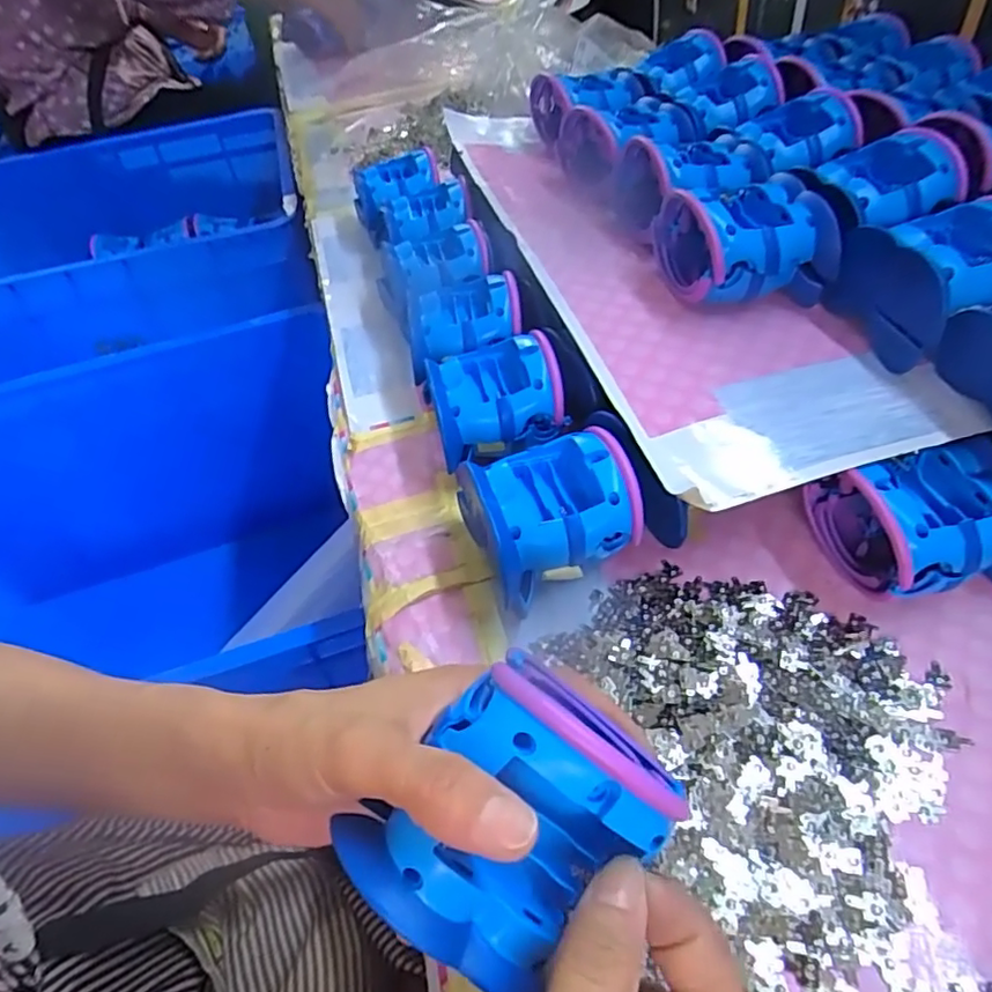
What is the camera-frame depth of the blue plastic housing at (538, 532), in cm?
38.5
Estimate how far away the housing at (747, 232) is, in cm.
43.2
